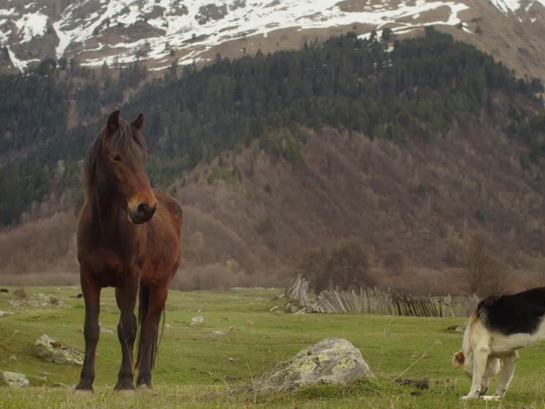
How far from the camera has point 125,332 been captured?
11.7 meters

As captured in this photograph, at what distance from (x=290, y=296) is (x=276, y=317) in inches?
437

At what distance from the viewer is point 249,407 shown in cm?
1005

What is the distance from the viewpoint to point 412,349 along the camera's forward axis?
98.2ft

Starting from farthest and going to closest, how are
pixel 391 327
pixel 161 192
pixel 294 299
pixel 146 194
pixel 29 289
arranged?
1. pixel 29 289
2. pixel 294 299
3. pixel 391 327
4. pixel 161 192
5. pixel 146 194

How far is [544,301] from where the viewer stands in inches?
414

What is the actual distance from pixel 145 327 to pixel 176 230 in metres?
2.05

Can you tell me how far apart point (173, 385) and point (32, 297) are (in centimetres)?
3843

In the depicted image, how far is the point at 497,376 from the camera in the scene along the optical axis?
708 inches

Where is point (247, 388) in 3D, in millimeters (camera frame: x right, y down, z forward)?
(-383, 2833, 11641)

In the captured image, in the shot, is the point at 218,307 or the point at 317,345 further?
the point at 218,307

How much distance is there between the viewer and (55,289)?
67587 millimetres

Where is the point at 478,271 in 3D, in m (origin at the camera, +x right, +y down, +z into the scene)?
(17.20, 5.64, 62.75)

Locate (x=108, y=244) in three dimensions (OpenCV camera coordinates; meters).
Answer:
(-2.46, 0.60, 11.38)

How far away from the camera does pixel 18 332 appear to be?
23.3 m

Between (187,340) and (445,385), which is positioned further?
(187,340)

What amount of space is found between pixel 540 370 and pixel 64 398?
1868 cm

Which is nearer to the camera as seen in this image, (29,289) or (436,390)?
(436,390)

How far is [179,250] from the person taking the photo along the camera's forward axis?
47.9 feet

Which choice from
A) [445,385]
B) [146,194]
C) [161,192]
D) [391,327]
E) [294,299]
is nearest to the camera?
[146,194]

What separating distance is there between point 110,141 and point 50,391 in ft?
14.4

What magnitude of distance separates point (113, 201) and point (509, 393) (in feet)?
22.5

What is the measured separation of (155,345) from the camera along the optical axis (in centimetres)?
1426
